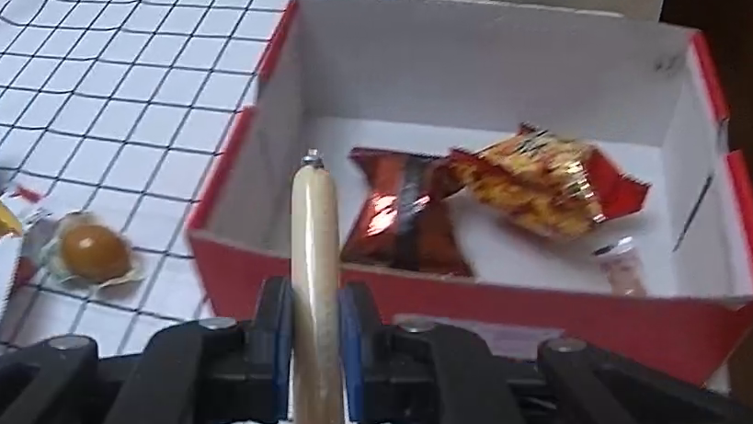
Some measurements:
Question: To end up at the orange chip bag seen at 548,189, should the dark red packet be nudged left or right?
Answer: right

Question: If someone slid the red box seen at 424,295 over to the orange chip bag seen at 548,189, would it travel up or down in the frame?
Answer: up

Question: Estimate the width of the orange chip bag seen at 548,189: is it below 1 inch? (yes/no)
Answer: no

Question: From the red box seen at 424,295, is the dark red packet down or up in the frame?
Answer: up

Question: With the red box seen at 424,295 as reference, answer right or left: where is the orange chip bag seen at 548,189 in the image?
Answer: right

